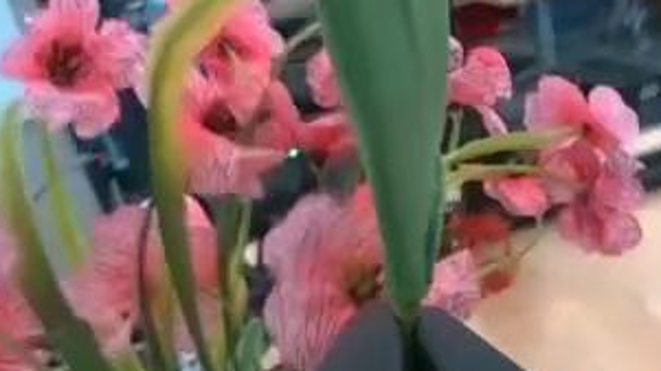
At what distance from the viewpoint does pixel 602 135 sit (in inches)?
9.71

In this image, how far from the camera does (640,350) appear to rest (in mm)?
585

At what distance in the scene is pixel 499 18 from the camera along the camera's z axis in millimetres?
3604

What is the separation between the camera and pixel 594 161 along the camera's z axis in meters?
0.243

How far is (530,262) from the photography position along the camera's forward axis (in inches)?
30.19

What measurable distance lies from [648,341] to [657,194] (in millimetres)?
296

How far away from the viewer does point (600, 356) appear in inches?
23.33

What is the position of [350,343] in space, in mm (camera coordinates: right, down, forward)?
(2, 20, 88)

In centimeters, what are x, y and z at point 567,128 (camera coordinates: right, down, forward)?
(8.1, -1.9, 24.3)

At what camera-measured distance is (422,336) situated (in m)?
0.092

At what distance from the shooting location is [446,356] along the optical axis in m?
0.085

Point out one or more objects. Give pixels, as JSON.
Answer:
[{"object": "pink-blossomed green stem", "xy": [376, 49]}]
